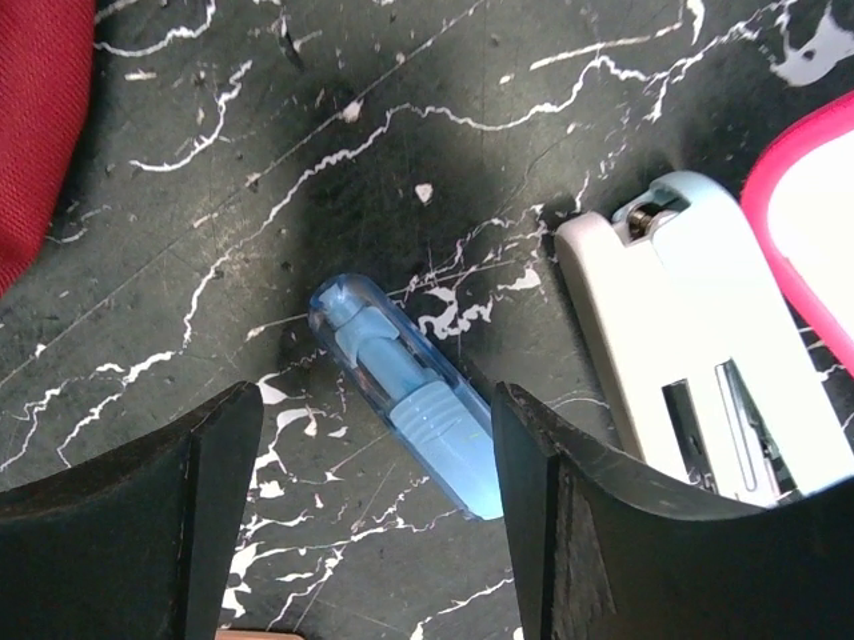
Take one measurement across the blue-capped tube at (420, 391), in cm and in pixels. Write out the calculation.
Physical size ≈ 2.4 cm
Opposite edges: (386, 421), (451, 366)
Size in pixels = sqrt((451 - 386)^2 + (421 - 366)^2) = 85 px
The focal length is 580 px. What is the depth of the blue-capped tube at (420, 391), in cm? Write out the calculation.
Depth = focal length * physical size / size in pixels = 580 * 2.4 / 85 = 16.4 cm
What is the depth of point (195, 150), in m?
0.146
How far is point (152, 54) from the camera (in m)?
0.138
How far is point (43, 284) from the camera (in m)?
0.159
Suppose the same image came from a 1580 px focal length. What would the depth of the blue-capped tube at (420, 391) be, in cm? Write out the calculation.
Depth = focal length * physical size / size in pixels = 1580 * 2.4 / 85 = 44.6 cm
